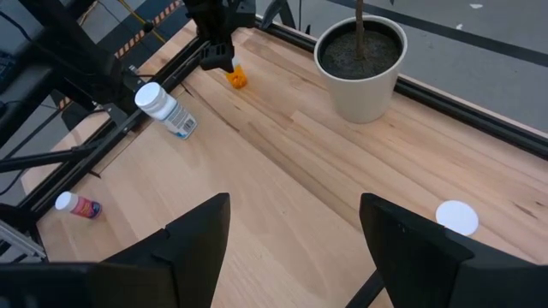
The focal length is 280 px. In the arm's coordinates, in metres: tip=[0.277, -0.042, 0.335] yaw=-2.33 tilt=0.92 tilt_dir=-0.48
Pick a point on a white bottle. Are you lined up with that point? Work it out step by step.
White bottle: at (157, 103)
Going straight down, the gripper lands at: (350, 268)
Error right in the image ≈ -0.210 m
Error up in the image ≈ 0.201 m
Image right, in the arm's axes = (cos(yaw), sin(yaw)) = (cos(-2.33), sin(-2.33)) = (-0.688, -0.725)
Image up, in the arm's axes = (-sin(yaw), cos(yaw)) = (0.725, -0.688)
Move = error right × image right + error up × image up = -0.210 × (-0.688, -0.725) + 0.201 × (0.725, -0.688) = (0.290, 0.014) m
Goal = tip + move = (0.277, -0.042) + (0.290, 0.014) = (0.567, -0.028) m
Distance to move = √(0.290² + 0.014²) = 0.290 m
Lined up (within 0.02 m)? 0.290 ≥ 0.02, so no
